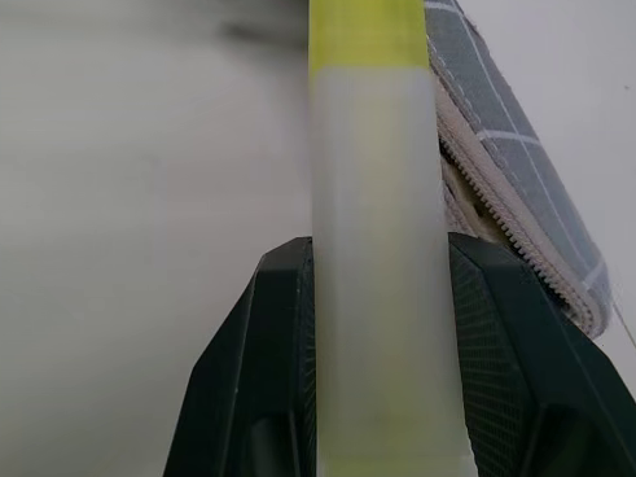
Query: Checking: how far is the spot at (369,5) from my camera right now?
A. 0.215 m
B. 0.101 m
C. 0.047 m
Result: B. 0.101 m
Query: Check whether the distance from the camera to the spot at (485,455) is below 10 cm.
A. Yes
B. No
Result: A. Yes
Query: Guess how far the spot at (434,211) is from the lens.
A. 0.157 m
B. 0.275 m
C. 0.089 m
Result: C. 0.089 m
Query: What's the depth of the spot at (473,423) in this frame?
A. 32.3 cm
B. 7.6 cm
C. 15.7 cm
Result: B. 7.6 cm
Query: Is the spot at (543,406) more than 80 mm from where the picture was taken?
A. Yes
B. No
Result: B. No
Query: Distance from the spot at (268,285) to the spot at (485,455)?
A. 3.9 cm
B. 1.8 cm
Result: A. 3.9 cm
